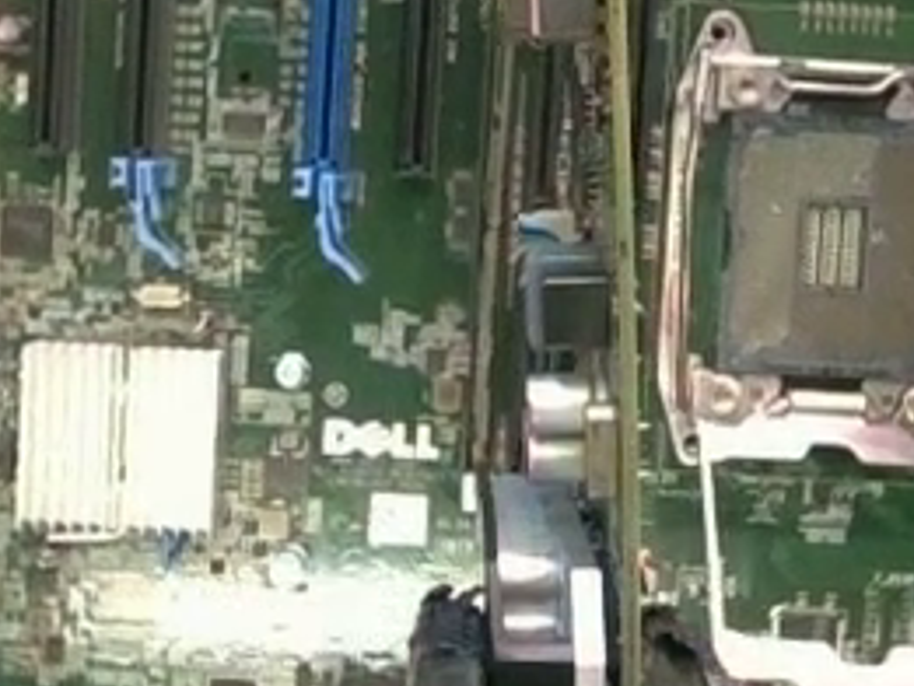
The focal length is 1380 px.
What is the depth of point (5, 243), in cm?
31.1
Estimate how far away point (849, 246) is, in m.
0.314
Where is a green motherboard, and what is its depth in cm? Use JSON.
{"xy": [180, 600], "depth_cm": 31.6}
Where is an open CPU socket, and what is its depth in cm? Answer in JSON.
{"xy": [838, 232], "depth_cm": 31.4}
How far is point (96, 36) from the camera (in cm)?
30.9
